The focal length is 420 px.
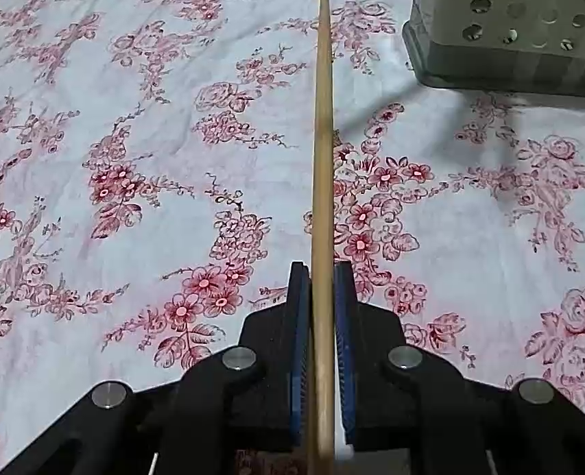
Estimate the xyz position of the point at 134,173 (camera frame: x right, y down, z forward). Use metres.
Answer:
(-0.063, -0.024, 0.159)

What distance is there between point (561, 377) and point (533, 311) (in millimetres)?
25

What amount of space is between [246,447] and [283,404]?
0.038 feet

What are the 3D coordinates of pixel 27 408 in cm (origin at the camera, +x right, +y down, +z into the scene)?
(-8.6, 6.0, 11.1)

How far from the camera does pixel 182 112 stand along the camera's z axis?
175mm

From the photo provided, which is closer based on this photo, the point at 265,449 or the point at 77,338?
the point at 265,449

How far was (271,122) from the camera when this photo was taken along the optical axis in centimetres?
17.1

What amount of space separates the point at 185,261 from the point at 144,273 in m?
0.015

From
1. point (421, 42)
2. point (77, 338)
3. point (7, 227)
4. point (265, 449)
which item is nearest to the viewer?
point (265, 449)

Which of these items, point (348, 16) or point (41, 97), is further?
point (348, 16)

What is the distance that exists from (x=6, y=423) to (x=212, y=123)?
0.143 m

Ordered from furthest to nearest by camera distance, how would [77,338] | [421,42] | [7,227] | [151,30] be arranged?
[151,30]
[421,42]
[7,227]
[77,338]

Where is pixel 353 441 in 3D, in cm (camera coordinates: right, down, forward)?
(1.1, 4.0, 7.4)

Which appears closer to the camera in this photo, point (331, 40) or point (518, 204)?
point (518, 204)

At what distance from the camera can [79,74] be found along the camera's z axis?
194 mm

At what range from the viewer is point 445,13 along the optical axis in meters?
0.151

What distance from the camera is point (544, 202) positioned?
14.6cm

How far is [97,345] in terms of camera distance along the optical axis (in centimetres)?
12.4

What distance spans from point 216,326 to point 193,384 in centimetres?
5.1

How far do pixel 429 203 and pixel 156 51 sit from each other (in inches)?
6.24

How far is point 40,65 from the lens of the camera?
201 mm

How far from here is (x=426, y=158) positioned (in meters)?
0.159

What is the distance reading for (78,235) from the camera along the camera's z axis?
144mm
